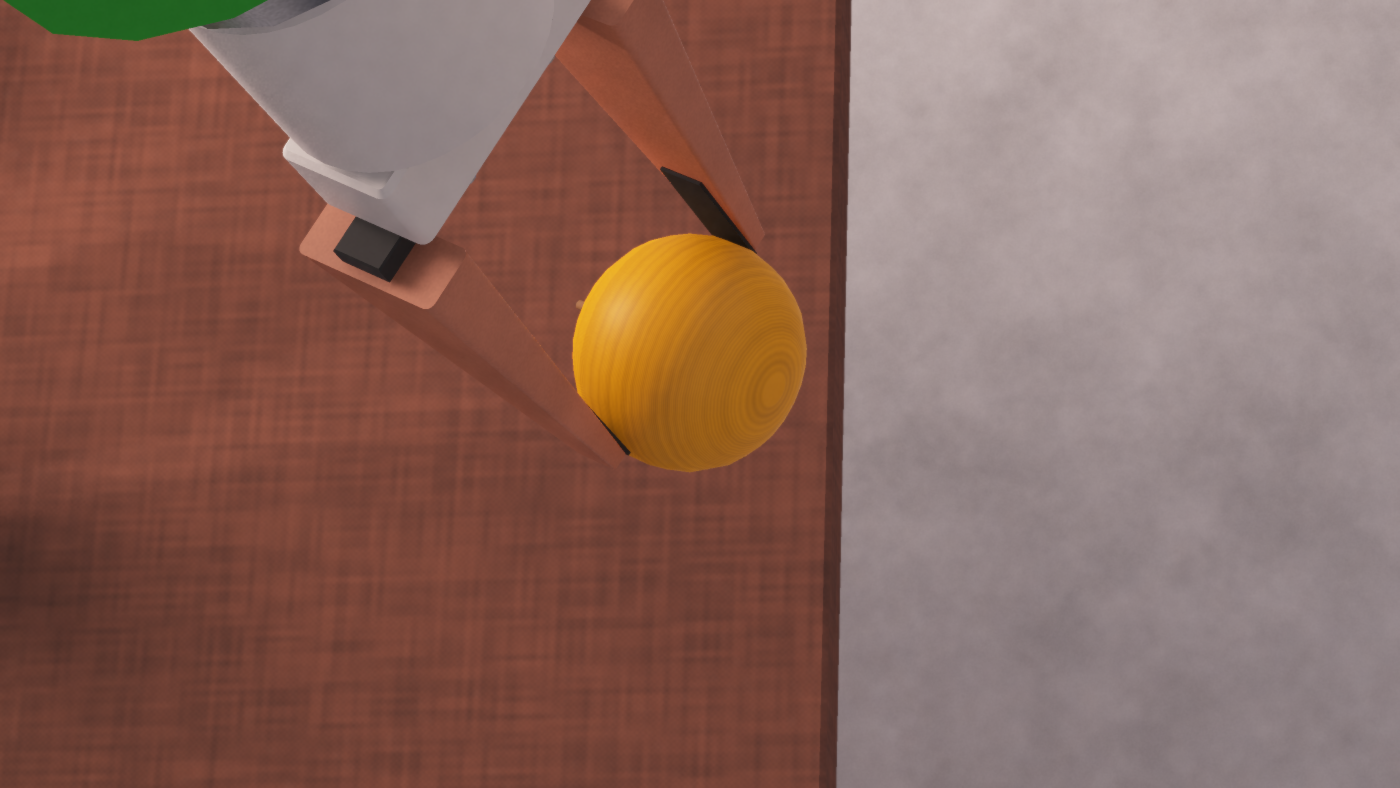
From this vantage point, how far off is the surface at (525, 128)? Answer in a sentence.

Along the camera's viewing axis, the surface at (525, 128) is 1.36 m out.

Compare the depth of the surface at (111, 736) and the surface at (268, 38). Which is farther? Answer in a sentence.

Depth comparison of the surface at (111, 736) and the surface at (268, 38): the farther is the surface at (111, 736).

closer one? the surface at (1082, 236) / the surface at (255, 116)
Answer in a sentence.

Between the surface at (1082, 236) and the surface at (255, 116), the one more in the foreground is the surface at (255, 116).

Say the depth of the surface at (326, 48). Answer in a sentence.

The camera is separated from the surface at (326, 48) by 0.81 m.

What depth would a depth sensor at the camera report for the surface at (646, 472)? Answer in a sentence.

The picture puts the surface at (646, 472) at a depth of 1.30 m.

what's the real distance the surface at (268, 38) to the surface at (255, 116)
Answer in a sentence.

From the surface at (268, 38) to the surface at (255, 116) it is 0.57 m.

